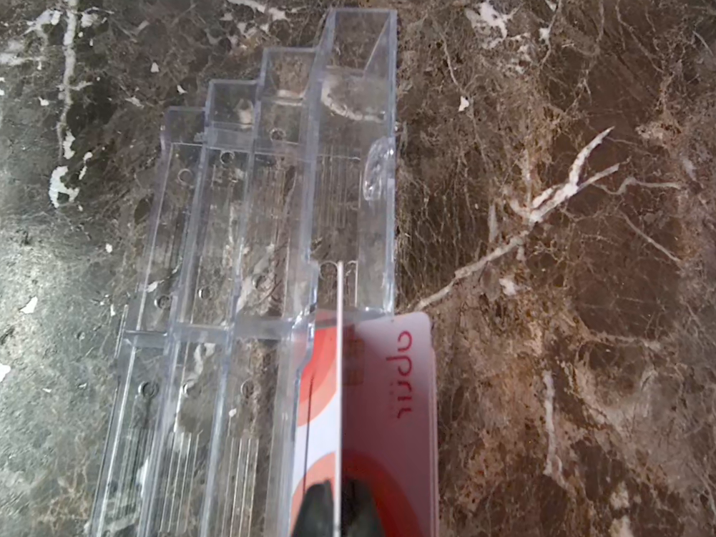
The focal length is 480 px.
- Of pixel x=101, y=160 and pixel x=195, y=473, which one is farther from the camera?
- Farther: pixel x=101, y=160
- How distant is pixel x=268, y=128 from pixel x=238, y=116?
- ~0.7 in
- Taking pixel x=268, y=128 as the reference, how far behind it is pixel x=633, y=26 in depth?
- Pixel x=633, y=26 sits 1.9 in further back.
